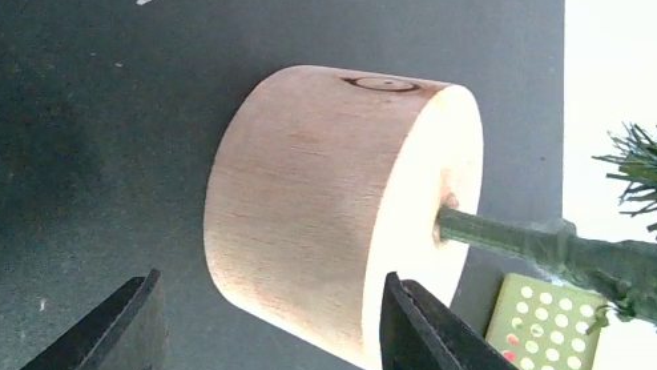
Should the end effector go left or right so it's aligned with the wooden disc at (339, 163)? right
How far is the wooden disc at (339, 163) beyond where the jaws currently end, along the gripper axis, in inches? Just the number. 1.3
